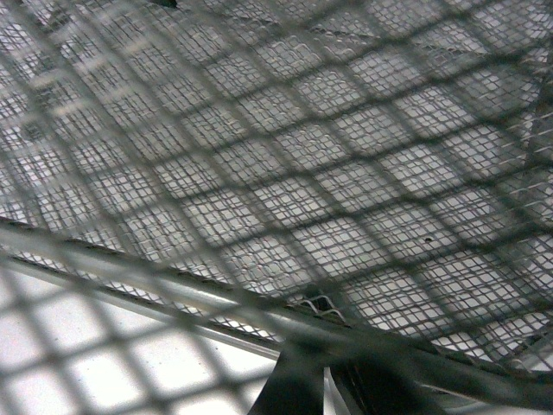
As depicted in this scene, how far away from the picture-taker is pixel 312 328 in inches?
2.97

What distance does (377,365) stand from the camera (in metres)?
0.067

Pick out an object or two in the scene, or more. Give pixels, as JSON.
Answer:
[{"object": "mesh", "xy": [285, 173]}]

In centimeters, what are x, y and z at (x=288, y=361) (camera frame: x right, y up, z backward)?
(0.2, -3.0, -6.9)

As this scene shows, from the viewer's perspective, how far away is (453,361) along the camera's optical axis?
2.95 inches

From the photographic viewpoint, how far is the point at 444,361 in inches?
2.97

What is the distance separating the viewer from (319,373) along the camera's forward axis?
0.067 metres

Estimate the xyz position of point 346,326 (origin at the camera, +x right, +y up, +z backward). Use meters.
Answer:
(0.016, -0.025, -0.076)

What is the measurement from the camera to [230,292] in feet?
0.271

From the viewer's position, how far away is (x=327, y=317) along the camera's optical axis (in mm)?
78

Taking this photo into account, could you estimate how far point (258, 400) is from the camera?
0.198 ft

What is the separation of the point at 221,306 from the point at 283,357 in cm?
2.0

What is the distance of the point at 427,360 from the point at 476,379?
1.1cm
